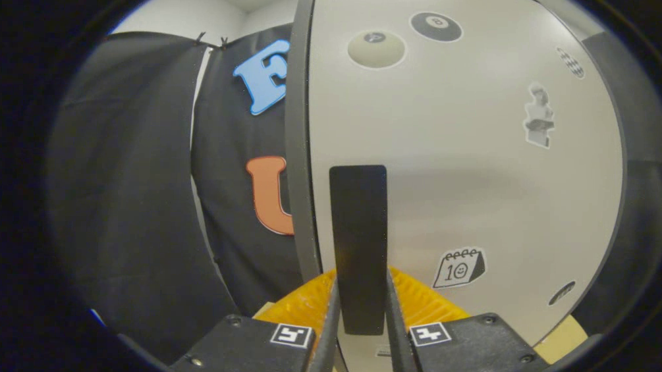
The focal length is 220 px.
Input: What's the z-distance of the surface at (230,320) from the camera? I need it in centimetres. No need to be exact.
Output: About 6 centimetres.
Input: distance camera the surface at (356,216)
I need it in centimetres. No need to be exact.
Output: About 11 centimetres.
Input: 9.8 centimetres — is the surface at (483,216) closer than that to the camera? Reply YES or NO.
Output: NO.
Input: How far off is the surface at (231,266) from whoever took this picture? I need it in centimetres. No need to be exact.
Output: About 78 centimetres.
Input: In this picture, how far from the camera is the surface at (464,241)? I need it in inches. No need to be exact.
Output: About 5 inches.
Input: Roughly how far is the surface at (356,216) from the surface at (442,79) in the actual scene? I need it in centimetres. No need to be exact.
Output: About 13 centimetres.
